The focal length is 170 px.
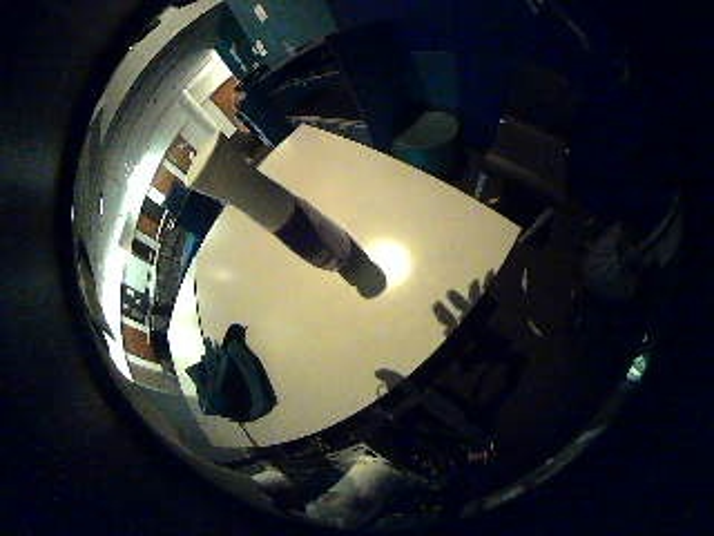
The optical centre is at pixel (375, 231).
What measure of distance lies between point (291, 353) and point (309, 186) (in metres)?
0.37

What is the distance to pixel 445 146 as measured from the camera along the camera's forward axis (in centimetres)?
93.8

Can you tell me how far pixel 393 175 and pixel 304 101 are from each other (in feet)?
7.40

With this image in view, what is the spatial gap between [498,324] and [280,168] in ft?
4.45

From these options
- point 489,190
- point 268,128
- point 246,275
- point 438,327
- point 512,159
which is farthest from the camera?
point 268,128

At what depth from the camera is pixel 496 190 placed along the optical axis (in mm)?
1079

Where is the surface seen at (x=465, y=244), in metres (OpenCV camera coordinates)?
(0.131, 0.030, 0.235)

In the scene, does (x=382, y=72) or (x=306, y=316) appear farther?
(x=382, y=72)

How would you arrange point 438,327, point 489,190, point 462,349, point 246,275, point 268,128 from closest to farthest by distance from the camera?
point 438,327, point 246,275, point 462,349, point 489,190, point 268,128

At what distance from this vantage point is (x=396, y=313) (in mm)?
222

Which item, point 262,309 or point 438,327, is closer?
point 438,327

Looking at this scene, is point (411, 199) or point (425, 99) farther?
point (425, 99)

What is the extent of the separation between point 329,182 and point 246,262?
1.013 ft

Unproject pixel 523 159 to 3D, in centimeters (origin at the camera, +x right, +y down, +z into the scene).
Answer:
(69.9, -31.4, 60.6)

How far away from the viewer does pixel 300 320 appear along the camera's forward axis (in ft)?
0.84

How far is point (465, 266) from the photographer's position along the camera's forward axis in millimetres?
221

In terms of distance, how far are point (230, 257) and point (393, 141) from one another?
1081mm

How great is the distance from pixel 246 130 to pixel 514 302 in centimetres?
592.0

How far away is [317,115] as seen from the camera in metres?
1.37

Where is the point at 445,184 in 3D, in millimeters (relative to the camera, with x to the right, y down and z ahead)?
(122, -74, 288)

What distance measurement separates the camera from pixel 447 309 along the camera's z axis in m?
0.20

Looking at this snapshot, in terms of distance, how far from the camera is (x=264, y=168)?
55.4 centimetres

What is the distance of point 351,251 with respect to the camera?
285mm
